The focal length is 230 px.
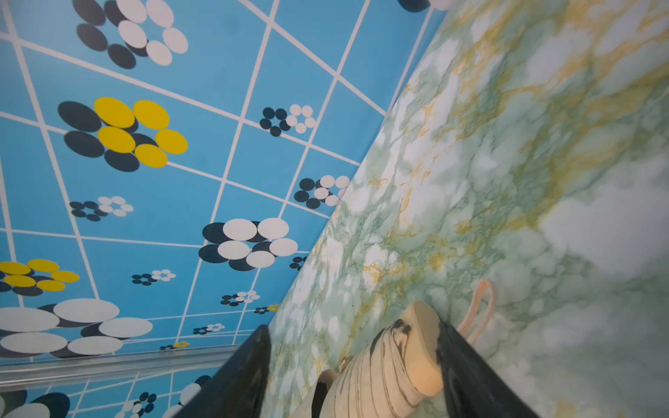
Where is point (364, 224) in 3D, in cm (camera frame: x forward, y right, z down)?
(28.3, 2.4, 2.2)

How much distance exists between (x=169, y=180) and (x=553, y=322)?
0.433 meters

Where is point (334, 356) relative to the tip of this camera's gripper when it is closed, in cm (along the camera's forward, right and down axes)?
(18.8, -1.4, 12.0)

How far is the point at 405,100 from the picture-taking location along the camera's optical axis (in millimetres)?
261

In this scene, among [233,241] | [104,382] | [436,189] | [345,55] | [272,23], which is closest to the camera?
[436,189]

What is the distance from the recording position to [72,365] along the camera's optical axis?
53.3 cm

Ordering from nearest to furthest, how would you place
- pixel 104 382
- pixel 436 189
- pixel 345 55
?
1. pixel 436 189
2. pixel 345 55
3. pixel 104 382

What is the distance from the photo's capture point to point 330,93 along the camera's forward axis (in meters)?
0.316

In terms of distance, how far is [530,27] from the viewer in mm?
159

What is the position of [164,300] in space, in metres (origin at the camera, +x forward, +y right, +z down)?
(0.494, -0.384, 0.189)

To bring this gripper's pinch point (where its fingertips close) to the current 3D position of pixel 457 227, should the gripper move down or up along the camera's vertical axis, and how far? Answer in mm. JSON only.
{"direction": "up", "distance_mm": 35}

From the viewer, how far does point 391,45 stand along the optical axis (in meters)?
0.294

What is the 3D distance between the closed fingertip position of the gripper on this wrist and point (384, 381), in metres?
0.093

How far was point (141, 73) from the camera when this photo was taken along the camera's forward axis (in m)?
0.257

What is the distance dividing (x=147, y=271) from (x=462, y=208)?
53.3 centimetres

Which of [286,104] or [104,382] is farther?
[104,382]

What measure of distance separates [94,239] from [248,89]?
1.095 ft

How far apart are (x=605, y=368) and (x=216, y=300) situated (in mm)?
618

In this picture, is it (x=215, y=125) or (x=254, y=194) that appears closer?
(x=215, y=125)

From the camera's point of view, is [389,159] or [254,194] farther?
[254,194]

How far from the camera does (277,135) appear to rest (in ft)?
1.105

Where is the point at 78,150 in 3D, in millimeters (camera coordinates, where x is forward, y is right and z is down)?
(286, -327, -63)

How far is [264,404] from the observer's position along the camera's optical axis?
45.2 centimetres

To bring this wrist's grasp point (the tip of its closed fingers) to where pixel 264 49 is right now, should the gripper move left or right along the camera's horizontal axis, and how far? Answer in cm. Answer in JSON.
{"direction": "left", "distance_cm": 9.5}

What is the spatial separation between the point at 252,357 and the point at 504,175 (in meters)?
0.170

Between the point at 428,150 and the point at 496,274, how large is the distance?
0.370ft

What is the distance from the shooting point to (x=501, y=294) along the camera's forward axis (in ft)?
0.469
